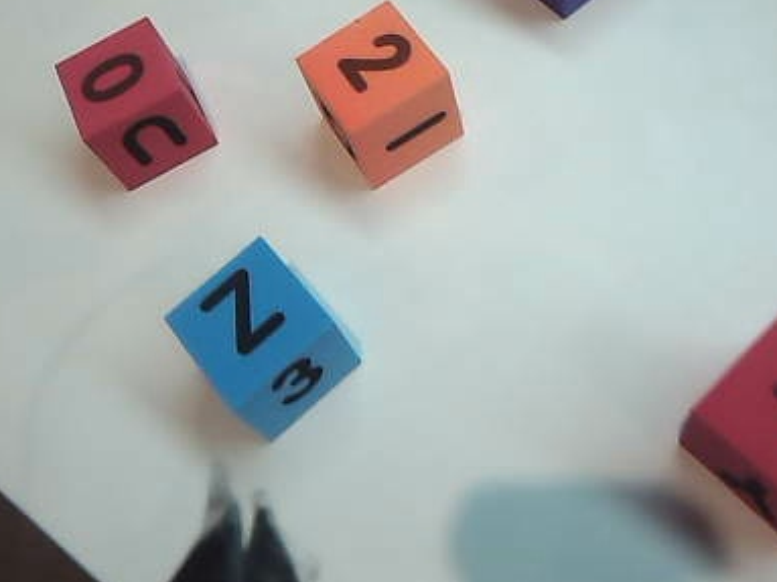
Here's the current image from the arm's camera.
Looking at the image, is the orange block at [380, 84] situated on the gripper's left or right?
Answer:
right
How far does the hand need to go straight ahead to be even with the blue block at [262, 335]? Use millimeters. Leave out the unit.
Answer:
201
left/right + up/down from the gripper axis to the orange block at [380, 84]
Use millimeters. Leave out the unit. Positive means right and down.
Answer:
24, 90
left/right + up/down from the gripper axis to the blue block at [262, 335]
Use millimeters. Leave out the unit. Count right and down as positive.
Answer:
-21, 153
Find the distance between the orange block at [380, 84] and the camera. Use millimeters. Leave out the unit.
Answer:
390
